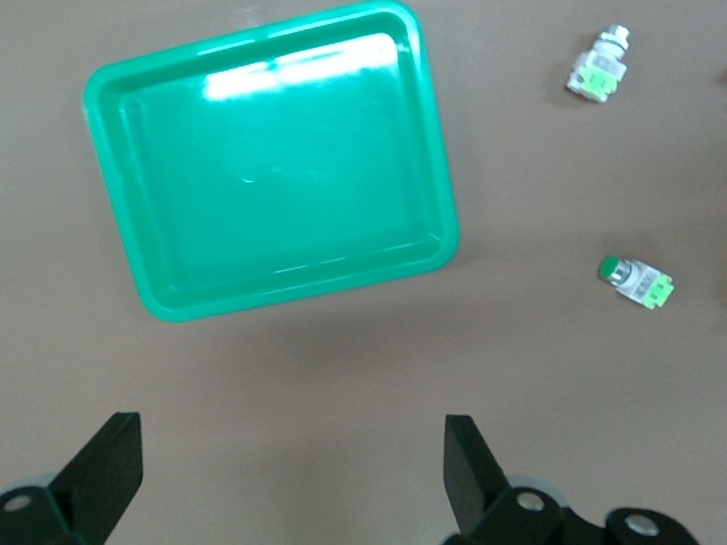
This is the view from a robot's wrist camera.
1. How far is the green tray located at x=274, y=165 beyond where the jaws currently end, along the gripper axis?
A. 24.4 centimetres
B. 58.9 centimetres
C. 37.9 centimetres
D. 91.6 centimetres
C
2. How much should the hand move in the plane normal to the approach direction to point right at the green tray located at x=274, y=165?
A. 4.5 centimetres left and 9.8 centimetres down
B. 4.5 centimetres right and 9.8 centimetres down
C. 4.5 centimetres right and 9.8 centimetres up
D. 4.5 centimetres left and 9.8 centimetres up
D
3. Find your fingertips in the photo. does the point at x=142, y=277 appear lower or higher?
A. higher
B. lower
A
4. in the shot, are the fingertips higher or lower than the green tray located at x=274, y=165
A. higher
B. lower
B
